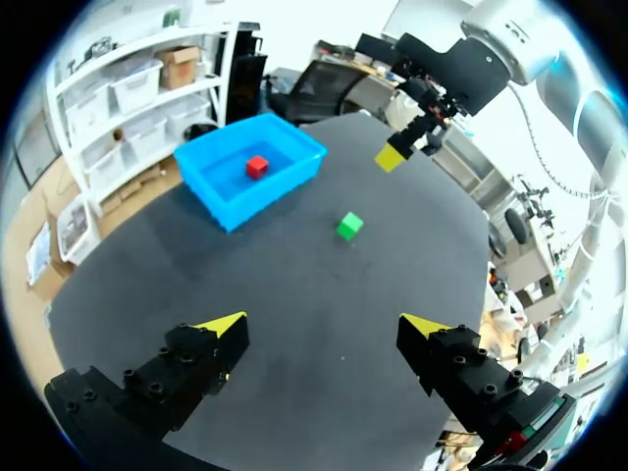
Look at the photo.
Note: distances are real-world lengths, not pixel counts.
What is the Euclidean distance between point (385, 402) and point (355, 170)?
48.5 cm
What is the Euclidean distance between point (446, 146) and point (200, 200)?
281.7 cm
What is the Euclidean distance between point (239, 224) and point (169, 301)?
16.0 cm
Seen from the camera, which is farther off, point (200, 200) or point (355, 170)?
point (355, 170)
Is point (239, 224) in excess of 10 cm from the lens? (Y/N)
Y
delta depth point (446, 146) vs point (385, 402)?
190.2 cm
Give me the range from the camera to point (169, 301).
21.1 cm
